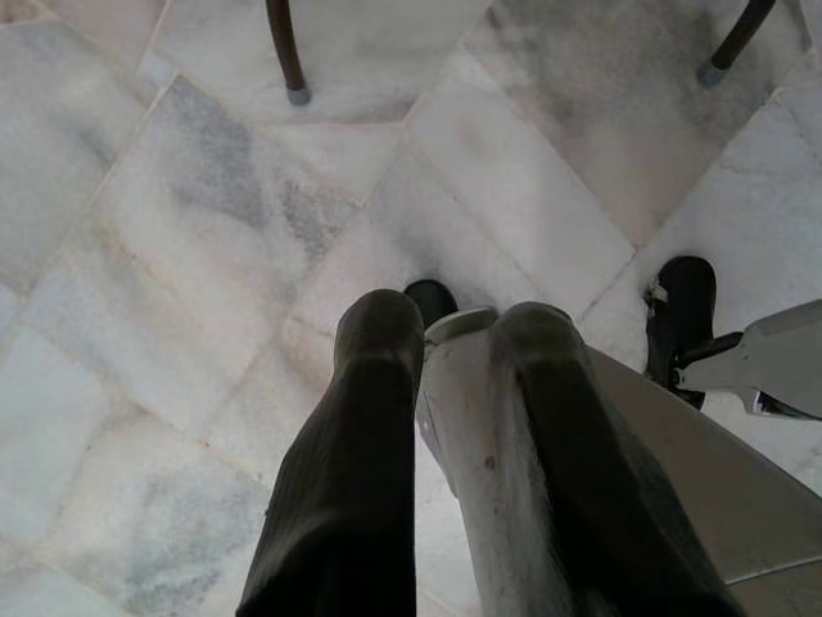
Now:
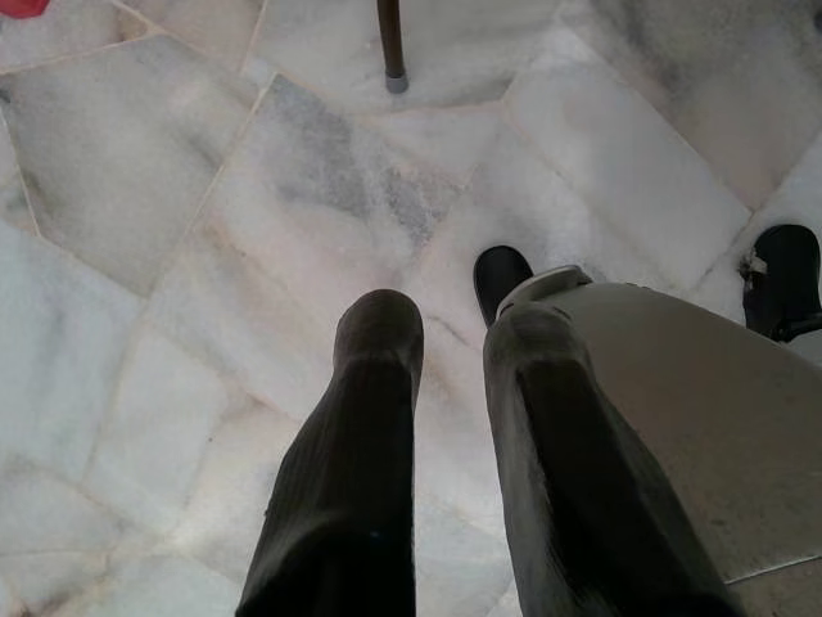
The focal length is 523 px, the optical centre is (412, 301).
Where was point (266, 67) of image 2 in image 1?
[166, 66]
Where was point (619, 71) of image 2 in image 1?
[518, 103]
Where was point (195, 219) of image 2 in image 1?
[83, 216]
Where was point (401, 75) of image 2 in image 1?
[301, 87]
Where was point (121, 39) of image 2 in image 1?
[9, 20]
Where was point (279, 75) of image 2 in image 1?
[179, 75]
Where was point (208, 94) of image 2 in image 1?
[103, 88]
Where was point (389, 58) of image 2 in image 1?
[287, 70]
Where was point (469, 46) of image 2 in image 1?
[373, 65]
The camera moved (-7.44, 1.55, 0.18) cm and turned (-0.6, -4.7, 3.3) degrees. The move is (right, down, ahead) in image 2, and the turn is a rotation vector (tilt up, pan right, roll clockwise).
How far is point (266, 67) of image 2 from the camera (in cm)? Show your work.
Match in image 1: (166, 66)
Lens distortion: small
Without the rotation = (166, 66) rotated by (0.6, 4.7, -3.3) degrees = (203, 81)
Shift in x = 203 - 266 = -63 px
Pixels from centre = 203 - 412 = -209 px
Depth = (focal length · move right - pixels from centre · move ahead) / shift = (523 · (-7.44) - (-209) · 0.18) / (-63) = (-3891.12 - (-37.62)) / (-63) = -3853.5 / (-63) = 61.2 cm
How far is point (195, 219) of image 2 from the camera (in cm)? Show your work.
Match in image 1: (83, 216)
Lens distortion: small
Without the rotation = (83, 216) rotated by (0.6, 4.7, -3.3) degrees = (135, 231)
Shift in x = 135 - 195 = -60 px
Pixels from centre = 135 - 412 = -277 px
Depth = (focal length · move right - pixels from centre · move ahead) / shift = (523 · (-7.44) - (-277) · 0.18) / (-60) = (-3891.12 - (-49.86)) / (-60) = -3841.26 / (-60) = 64.0 cm
